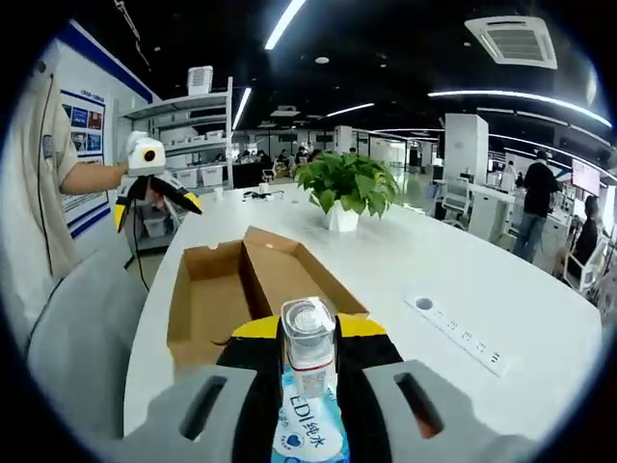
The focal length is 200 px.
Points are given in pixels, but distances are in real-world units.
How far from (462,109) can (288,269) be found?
5.801 m

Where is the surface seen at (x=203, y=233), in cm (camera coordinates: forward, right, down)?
(74.7, -42.8, 2.5)

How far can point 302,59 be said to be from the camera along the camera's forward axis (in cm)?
240.1

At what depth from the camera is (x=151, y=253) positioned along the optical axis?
81.45 inches

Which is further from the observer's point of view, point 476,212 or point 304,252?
point 476,212

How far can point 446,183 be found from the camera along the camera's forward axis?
2612mm

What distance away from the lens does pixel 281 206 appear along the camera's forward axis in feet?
3.624

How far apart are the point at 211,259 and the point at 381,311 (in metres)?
0.401

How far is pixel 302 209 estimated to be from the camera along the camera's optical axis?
3.407 ft

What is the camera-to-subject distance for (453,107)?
3452 millimetres

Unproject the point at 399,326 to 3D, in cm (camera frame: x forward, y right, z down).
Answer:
(31.9, 16.8, 18.4)

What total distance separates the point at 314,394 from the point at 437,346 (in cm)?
27.0

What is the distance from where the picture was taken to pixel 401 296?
0.401 m

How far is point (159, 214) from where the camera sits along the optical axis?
2.232m

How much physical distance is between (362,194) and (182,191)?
1.551 ft

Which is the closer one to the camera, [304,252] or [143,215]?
[304,252]

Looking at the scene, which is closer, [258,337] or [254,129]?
[258,337]

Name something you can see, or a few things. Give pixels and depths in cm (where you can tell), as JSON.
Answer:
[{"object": "clear bottle", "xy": [310, 339]}, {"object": "table", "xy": [434, 259], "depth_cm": 53.7}]
